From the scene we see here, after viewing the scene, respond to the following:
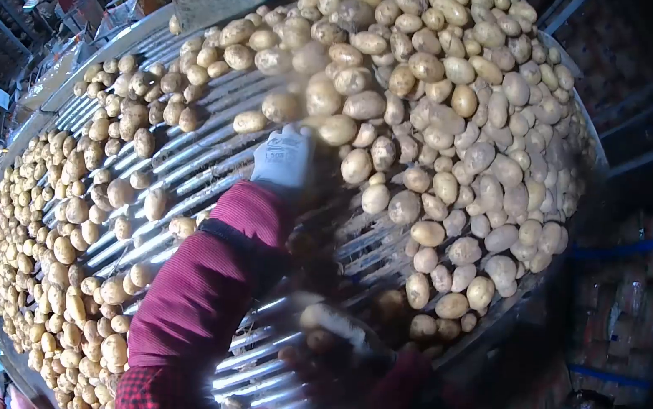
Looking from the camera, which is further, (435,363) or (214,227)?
(435,363)

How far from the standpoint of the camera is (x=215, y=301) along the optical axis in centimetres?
22.3

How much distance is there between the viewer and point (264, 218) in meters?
0.275

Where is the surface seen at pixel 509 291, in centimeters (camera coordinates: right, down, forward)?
(33.7, 14.7, 35.9)

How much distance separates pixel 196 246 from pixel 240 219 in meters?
0.057

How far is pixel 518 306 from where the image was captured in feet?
1.208

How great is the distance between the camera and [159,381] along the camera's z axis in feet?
0.435

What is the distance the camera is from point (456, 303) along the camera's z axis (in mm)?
352

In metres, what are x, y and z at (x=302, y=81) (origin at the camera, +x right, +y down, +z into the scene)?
(-0.038, -0.218, 0.419)

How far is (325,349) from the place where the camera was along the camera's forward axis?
0.265 meters

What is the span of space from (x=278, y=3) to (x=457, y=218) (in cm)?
58.5

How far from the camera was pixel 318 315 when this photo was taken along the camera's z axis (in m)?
0.273

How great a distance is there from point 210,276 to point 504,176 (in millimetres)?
432

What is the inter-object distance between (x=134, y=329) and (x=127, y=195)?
27.8cm

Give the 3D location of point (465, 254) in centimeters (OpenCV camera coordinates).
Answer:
(23.2, 7.8, 37.6)

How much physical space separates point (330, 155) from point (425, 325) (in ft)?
1.004

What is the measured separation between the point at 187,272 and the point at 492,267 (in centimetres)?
46.7

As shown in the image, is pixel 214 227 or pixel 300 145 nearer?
pixel 214 227

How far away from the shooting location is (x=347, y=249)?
1.286ft

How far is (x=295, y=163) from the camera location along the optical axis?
0.325 m
